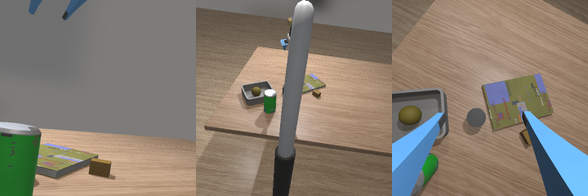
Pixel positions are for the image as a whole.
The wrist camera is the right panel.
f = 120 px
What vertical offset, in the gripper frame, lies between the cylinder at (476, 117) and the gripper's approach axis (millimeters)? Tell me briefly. Nudge it 146 mm down.
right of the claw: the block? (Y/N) Y
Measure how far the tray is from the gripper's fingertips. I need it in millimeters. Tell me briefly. Estimated at 388 mm.
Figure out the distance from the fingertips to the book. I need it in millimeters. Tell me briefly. About 329 mm straight-line.
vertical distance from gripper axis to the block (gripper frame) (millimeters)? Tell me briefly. 220 mm down relative to the gripper axis.
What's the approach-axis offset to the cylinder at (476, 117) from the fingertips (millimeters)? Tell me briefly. 206 mm in the pointing direction.
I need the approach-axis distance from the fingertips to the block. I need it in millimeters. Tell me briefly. The block is 201 mm ahead.
